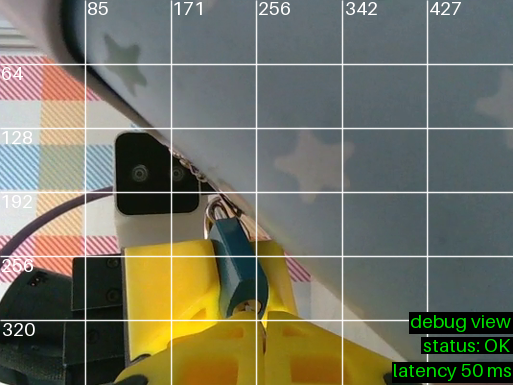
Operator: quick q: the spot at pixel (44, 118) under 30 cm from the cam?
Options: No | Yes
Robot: No
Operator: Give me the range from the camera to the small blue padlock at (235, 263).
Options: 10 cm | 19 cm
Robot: 10 cm
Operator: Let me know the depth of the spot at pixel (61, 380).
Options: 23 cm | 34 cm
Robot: 23 cm
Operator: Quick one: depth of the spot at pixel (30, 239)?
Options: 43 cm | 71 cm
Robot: 71 cm
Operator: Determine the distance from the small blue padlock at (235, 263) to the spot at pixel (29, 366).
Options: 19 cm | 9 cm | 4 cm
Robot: 19 cm
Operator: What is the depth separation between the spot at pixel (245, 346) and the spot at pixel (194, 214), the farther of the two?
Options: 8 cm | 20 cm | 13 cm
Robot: 13 cm
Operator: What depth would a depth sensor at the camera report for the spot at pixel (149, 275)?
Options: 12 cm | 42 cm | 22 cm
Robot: 12 cm
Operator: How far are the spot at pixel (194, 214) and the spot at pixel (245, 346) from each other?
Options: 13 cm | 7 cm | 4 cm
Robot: 13 cm
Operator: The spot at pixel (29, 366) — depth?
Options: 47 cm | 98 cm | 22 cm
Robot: 22 cm
